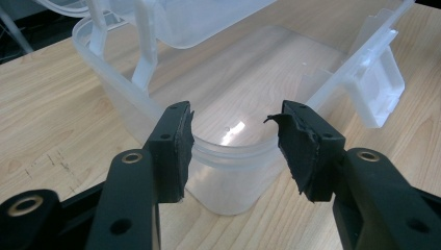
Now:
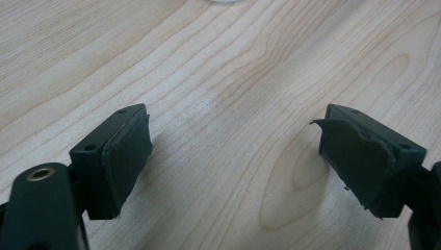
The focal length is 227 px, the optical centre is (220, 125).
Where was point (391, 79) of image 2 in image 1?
out of view
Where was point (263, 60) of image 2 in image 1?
out of view
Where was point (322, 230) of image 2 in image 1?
out of view
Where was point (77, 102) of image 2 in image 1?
out of view
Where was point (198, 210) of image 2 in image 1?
out of view
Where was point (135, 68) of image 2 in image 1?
out of view
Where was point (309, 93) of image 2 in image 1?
out of view
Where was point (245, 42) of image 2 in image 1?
out of view
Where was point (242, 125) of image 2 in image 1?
out of view
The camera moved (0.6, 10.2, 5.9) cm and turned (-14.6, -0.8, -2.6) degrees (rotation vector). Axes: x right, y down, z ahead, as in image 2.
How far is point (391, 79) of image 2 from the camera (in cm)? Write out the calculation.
Match in image 1: out of view, so can't triangulate
Depth by eye: about 12.2 cm
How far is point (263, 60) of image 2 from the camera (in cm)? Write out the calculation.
Match in image 1: out of view, so can't triangulate
Depth by eye: about 12.6 cm
